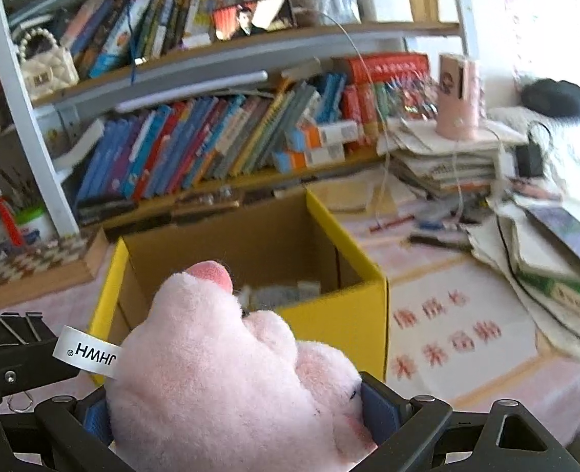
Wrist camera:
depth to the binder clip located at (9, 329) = 14.3 cm
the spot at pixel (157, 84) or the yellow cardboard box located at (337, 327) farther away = the spot at pixel (157, 84)
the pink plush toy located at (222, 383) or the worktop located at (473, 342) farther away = the worktop
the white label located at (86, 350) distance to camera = 8.9 cm
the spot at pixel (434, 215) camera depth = 59.5 cm
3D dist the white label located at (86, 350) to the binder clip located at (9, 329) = 9.5 cm
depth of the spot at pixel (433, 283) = 45.3 cm
